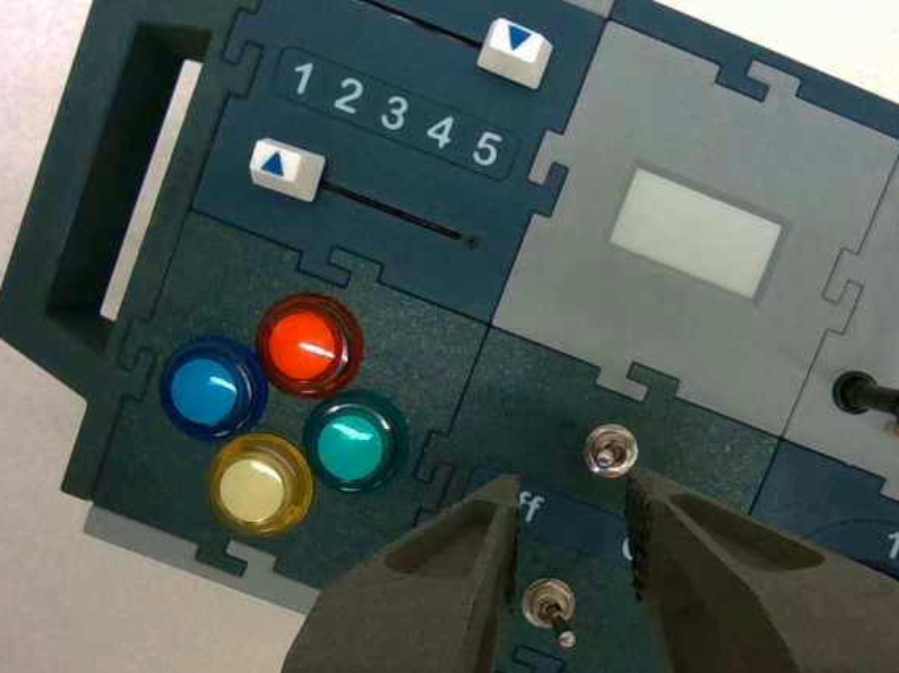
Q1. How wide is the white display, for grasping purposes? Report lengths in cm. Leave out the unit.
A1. 2.5

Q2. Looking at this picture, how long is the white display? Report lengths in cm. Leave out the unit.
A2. 4.9

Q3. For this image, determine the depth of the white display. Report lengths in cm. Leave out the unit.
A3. 21.0

